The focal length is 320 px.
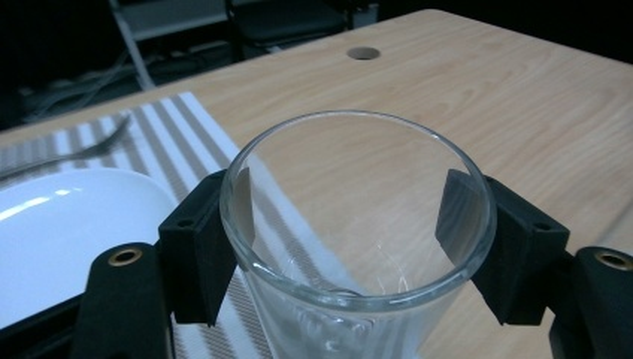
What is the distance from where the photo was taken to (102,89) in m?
1.526

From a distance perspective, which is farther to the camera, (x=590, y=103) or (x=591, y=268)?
(x=590, y=103)

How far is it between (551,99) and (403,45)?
0.212 metres

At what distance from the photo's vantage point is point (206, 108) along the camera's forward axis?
368 mm

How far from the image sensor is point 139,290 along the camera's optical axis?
0.189 ft

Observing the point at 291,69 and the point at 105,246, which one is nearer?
the point at 105,246

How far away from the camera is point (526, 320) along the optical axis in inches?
2.94

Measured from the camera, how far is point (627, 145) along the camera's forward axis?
29.8 centimetres

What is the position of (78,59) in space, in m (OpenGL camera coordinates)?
(-1.087, 0.549, -1.471)

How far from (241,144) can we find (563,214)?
0.912ft

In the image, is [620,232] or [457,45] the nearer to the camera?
[620,232]

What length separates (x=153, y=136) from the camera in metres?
0.330

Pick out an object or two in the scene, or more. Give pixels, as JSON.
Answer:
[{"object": "glass", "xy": [359, 225]}]

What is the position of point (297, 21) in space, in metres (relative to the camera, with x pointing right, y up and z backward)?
(-0.061, 0.559, -1.148)

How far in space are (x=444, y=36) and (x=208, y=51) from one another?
156.5cm

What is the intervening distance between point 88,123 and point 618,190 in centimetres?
50.7

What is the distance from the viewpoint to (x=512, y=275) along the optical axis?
73 mm

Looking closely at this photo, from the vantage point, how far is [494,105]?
355 millimetres
